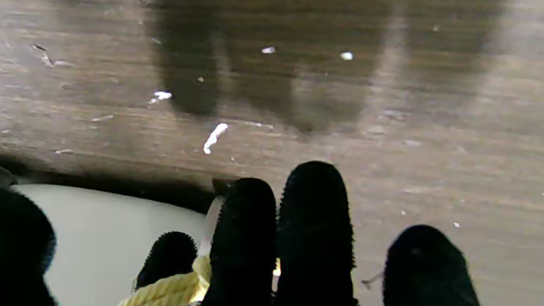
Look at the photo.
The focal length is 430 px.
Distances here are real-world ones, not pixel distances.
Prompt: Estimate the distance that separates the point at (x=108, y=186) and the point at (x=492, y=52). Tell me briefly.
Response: approx 21.1 centimeters

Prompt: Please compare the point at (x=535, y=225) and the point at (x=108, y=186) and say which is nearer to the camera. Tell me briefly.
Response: Going with the point at (x=535, y=225).

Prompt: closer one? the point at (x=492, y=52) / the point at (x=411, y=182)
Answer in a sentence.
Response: I'd say the point at (x=492, y=52).

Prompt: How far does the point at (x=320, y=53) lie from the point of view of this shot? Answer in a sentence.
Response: I'd estimate 13.9 centimeters.

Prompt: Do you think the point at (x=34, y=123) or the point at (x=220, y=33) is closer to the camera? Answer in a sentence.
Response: Pretty sure it's the point at (x=220, y=33).

